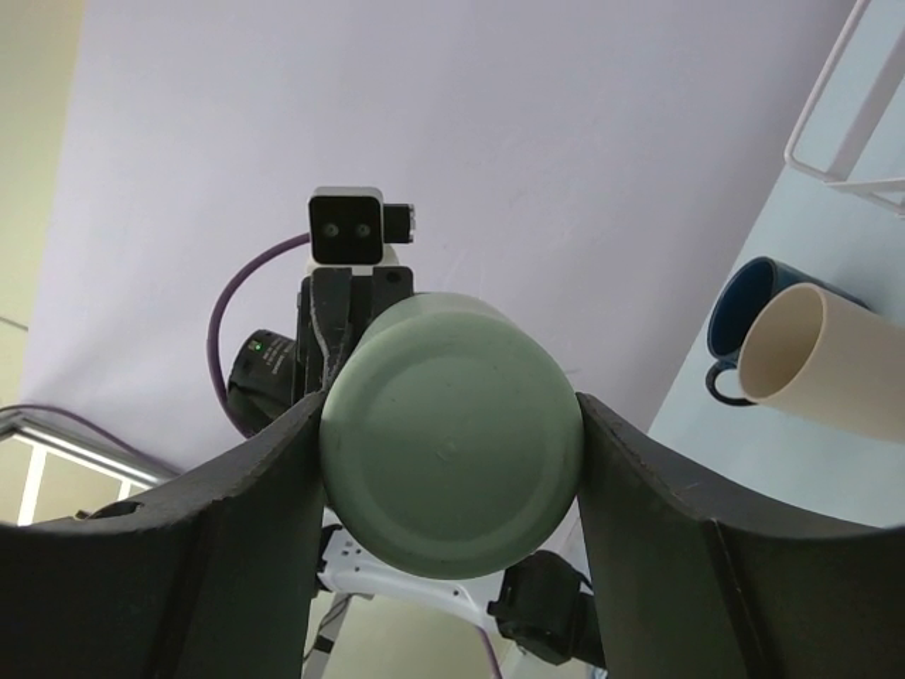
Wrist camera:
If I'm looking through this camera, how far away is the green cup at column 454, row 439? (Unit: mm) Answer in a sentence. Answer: From the viewpoint of this photo, the green cup at column 454, row 439 is 120 millimetres away.
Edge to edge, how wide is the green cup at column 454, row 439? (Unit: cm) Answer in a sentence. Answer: Side to side, the width of the green cup at column 454, row 439 is about 6 centimetres.
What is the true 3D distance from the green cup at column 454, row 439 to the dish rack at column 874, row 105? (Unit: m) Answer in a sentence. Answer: The estimated distance from the dish rack at column 874, row 105 to the green cup at column 454, row 439 is 0.37 metres.
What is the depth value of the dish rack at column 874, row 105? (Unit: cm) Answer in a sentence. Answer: Looking through the camera, the dish rack at column 874, row 105 is about 33 centimetres away.
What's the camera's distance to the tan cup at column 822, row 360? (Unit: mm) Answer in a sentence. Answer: The estimated depth of the tan cup at column 822, row 360 from the camera is 298 millimetres.
